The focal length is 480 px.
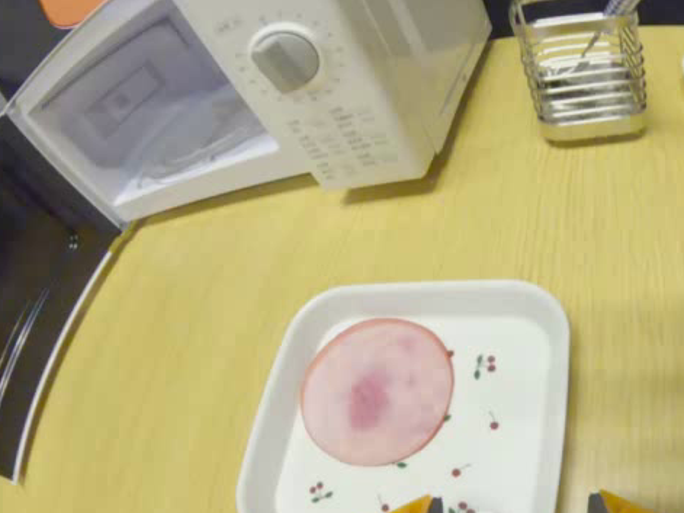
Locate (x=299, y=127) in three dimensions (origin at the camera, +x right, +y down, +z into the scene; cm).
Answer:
(-3.1, -9.1, 28.3)

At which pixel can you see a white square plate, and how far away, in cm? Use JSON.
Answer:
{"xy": [522, 369], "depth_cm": 18.6}

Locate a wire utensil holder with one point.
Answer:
(583, 70)

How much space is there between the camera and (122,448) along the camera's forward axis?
0.301 meters

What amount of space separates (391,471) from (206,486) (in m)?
0.124

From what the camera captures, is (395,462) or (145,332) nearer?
(395,462)

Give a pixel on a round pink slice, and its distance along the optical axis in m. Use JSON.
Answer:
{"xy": [375, 391], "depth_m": 0.214}

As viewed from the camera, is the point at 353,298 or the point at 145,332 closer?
the point at 353,298

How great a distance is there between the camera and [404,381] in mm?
210

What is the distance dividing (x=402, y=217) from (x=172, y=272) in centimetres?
23.6

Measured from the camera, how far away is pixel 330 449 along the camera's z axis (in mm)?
204

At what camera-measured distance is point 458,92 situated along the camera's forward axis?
34.0cm

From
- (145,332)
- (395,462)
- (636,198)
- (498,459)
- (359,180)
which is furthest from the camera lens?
(145,332)

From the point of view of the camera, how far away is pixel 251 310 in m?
0.316

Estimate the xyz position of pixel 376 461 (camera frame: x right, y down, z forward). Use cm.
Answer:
(1.1, 10.2, 19.0)

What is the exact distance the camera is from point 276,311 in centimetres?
30.0

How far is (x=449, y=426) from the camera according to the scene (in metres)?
0.185

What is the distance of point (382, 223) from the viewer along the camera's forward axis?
12.04 inches

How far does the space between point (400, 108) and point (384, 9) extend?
7.2cm

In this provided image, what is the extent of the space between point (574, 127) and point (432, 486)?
251 millimetres
